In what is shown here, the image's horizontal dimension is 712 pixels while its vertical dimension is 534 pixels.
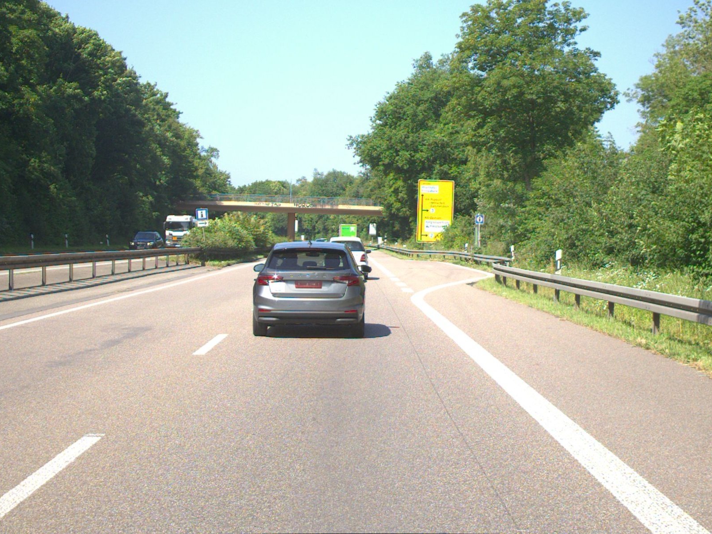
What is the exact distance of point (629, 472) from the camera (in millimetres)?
10163

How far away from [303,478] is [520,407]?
464 cm

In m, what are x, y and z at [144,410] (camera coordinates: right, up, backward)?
(-1.86, -1.25, -13.45)

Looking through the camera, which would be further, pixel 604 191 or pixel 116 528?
pixel 604 191

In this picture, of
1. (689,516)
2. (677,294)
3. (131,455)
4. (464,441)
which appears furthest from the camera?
(677,294)

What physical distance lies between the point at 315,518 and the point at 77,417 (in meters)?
4.88

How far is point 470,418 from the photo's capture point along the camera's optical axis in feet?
43.1

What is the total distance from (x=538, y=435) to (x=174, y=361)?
7.57 meters

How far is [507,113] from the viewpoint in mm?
70723

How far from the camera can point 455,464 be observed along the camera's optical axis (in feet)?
34.5

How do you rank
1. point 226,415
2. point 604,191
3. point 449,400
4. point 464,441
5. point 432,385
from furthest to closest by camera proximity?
point 604,191, point 432,385, point 449,400, point 226,415, point 464,441

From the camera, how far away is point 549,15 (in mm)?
69463

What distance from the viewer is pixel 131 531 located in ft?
26.4

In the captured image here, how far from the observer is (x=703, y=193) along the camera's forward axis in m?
28.8

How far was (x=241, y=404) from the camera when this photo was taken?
14198mm

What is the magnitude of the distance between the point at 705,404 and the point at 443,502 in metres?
6.08

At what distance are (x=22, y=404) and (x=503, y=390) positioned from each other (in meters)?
4.86

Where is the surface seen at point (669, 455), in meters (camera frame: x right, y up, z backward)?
(2.25, -1.34, -10.97)

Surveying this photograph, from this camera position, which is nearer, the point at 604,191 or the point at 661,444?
the point at 661,444

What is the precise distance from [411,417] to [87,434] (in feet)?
9.60

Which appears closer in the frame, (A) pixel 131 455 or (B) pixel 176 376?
(A) pixel 131 455

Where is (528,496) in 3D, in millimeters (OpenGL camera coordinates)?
(1035, -1366, -9125)

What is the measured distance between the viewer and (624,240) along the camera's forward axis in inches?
1395
